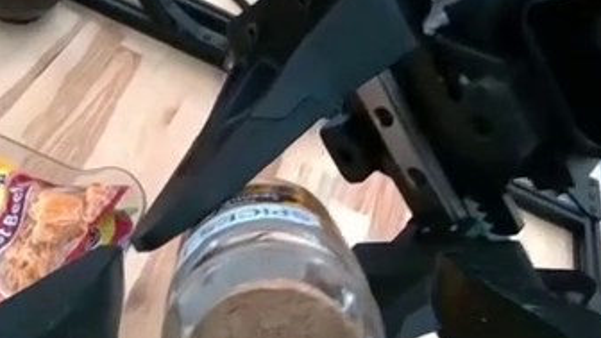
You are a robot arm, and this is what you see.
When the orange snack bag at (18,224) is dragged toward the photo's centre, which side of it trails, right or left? Left.
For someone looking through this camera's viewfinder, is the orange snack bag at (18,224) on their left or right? Left.
